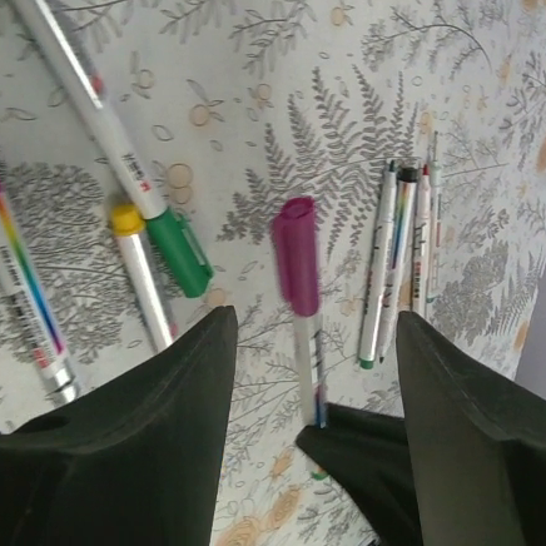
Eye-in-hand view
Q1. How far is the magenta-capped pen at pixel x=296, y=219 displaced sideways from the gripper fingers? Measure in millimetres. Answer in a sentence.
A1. The left/right gap between the gripper fingers and the magenta-capped pen at pixel x=296, y=219 measures 7 mm to the left.

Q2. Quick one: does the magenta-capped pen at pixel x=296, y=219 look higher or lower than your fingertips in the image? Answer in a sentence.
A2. The magenta-capped pen at pixel x=296, y=219 is higher in the image.

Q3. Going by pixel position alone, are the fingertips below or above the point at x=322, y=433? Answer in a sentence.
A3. The fingertips appear above the point at x=322, y=433 in the photo.

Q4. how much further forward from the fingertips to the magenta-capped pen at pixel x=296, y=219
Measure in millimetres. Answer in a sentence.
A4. In the gripper's forward direction, the gap from the tips to the magenta-capped pen at pixel x=296, y=219 measures 31 mm.

